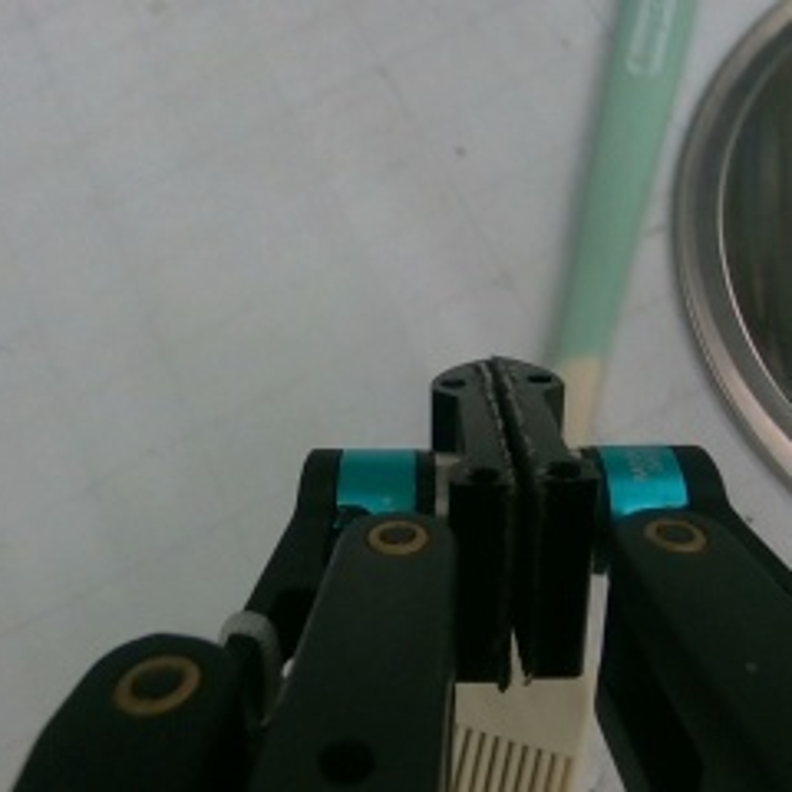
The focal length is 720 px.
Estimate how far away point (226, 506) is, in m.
0.144
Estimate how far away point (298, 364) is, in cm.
14.9
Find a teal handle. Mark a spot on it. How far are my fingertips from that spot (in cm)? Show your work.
Where the fingertips would meet: pixel (473, 436), depth: about 11.2 cm
Teal handle: pixel (635, 37), depth: about 15.5 cm
Ahead = object depth - fingertip depth = 15.5 - 11.2 = 4.3 cm
Right of the fingertips: about 3.9 cm
Down from the fingertips: about -8.4 cm
Straight-line distance = sqrt(ahead^2 + right^2 + down^2) = sqrt(4.3^2 + 3.9^2 + (-8.4)^2) = 10.2 cm
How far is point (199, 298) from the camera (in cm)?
15.6
